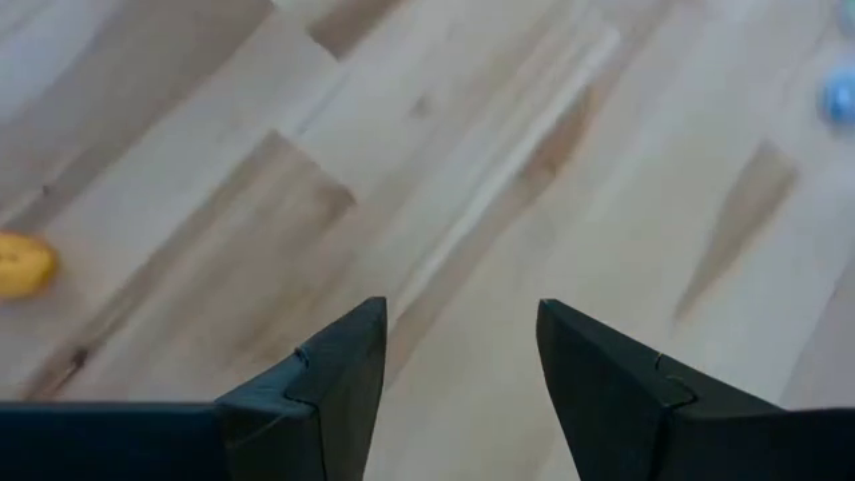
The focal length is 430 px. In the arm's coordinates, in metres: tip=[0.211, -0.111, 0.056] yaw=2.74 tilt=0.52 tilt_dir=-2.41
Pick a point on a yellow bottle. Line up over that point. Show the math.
Yellow bottle: at (28, 255)
Where the gripper would land: (413, 310)
Gap right in the image ≈ -0.134 m
Gap up in the image ≈ 0.019 m
Image right, in the arm's axes = (cos(yaw), sin(yaw)) = (cos(2.74), sin(2.74)) = (-0.920, 0.391)
Image up, in the arm's axes = (-sin(yaw), cos(yaw)) = (-0.391, -0.920)
Move = gap right × image right + gap up × image up = -0.134 × (-0.920, 0.391) + 0.019 × (-0.391, -0.920) = (0.116, -0.070) m
New position = tip + move = (0.211, -0.111) + (0.116, -0.070) = (0.327, -0.181) m
Distance to move = √(0.116² + (-0.070)²) = 0.135 m
Already lined up (within 0.02 m)? 0.135 ≥ 0.02, so no
